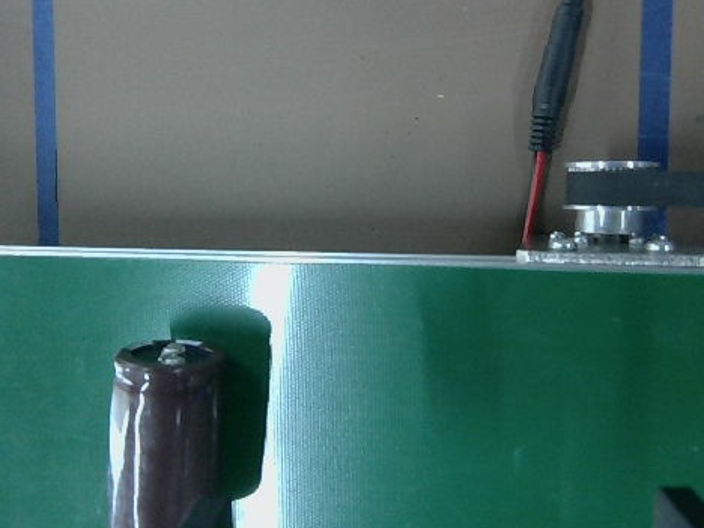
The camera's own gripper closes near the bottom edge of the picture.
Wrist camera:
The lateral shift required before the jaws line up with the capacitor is 0.07m to the left.
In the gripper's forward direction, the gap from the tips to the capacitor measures 0.04m.
